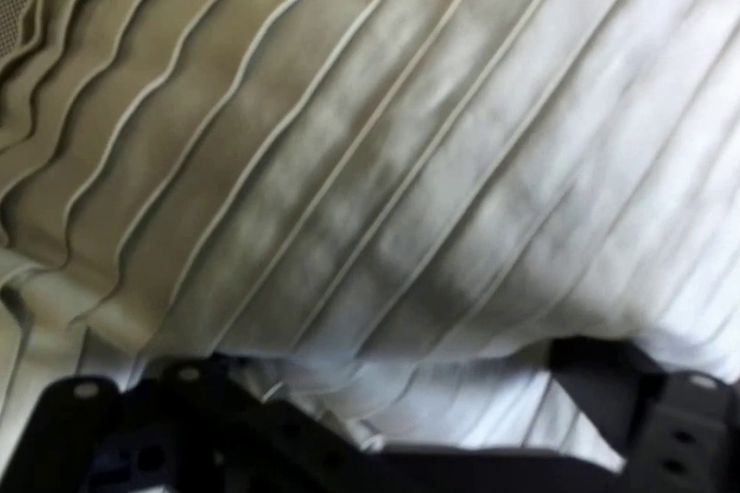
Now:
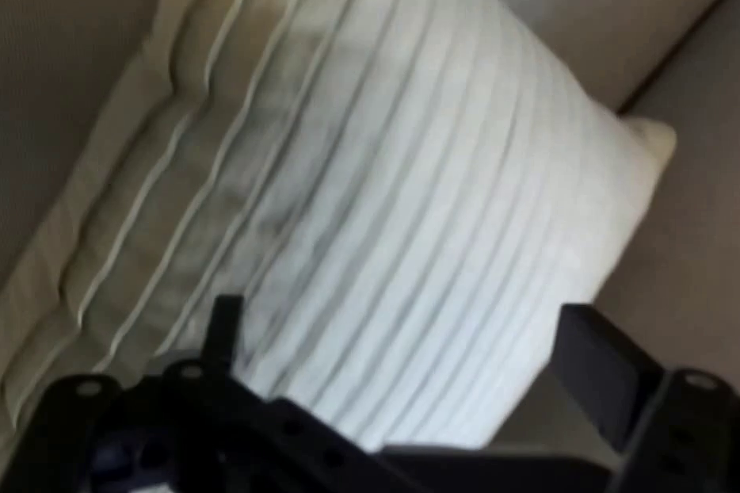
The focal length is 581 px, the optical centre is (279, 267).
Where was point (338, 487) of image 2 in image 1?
on the gripper
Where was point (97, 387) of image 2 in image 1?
on the gripper
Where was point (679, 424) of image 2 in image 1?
on the gripper
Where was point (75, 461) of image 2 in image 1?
on the gripper
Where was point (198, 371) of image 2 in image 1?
on the gripper
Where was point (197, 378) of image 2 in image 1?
on the gripper
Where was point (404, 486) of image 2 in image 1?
on the gripper
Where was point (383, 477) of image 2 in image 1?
on the gripper
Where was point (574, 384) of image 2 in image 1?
on the gripper
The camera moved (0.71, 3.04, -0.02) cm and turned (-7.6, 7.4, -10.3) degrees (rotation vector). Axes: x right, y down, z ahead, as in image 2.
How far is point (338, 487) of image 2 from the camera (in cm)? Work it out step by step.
Same point in image 1: it moves with the camera, so can't triangulate
Depth ≈ 7.8 cm
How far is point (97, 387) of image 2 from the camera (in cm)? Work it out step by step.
Same point in image 1: it moves with the camera, so can't triangulate
Depth ≈ 10.8 cm
